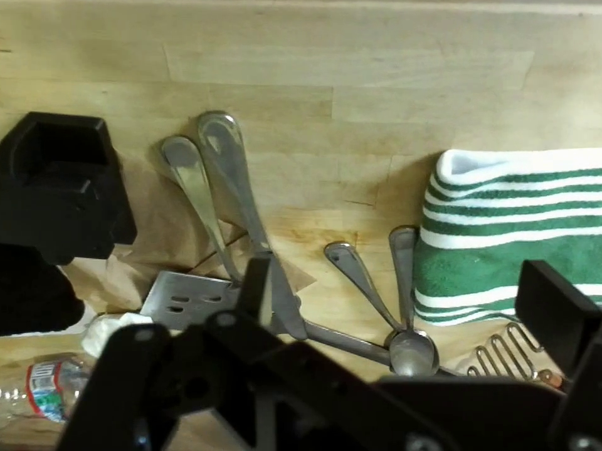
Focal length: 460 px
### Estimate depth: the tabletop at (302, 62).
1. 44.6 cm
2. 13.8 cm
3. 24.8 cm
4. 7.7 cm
3

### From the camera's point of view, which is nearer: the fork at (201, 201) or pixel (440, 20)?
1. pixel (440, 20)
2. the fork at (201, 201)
1

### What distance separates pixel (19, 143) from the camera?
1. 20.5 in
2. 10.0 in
2

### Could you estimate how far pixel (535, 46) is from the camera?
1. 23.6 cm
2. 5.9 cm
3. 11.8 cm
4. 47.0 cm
1

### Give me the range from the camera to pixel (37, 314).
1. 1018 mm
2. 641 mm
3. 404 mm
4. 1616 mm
3

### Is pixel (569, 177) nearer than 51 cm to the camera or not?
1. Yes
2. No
1

